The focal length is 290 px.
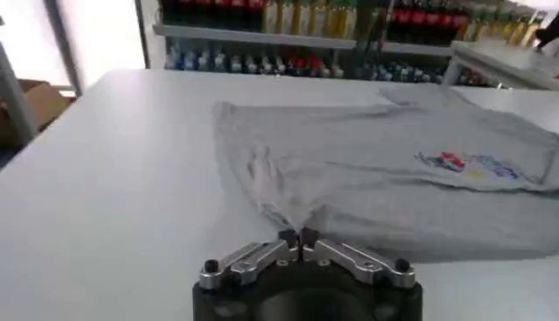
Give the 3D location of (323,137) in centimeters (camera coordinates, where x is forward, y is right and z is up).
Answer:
(41.3, 6.2, 3.8)

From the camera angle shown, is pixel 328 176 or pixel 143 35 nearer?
pixel 328 176

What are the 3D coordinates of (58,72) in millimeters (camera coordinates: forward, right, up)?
(1818, -1409, 583)

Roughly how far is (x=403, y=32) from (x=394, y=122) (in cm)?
113.7

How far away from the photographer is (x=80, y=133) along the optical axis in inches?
14.41

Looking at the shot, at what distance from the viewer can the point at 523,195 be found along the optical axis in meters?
0.344

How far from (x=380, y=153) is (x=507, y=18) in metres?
1.545

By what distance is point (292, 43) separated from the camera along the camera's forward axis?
127.7 cm

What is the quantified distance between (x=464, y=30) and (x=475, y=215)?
1.468m

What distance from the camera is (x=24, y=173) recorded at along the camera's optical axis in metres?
0.296

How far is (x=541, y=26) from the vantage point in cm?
142.5

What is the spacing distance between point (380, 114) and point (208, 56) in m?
1.071

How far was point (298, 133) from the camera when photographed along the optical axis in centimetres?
41.4

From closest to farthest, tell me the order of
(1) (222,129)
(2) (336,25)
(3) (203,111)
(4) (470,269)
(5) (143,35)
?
(4) (470,269)
(1) (222,129)
(3) (203,111)
(5) (143,35)
(2) (336,25)

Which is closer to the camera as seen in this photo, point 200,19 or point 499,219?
point 499,219

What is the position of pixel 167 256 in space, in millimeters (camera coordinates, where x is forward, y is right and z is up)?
(234, -92, -75)

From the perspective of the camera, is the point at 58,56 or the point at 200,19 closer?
the point at 200,19

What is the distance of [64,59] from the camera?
5.698 feet

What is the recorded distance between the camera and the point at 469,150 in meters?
0.425

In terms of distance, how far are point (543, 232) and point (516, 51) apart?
123.5 centimetres

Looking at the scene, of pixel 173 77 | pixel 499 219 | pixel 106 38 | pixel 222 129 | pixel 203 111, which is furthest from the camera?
pixel 106 38

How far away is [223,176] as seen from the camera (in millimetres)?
326

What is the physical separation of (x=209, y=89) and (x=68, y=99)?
186.5 centimetres
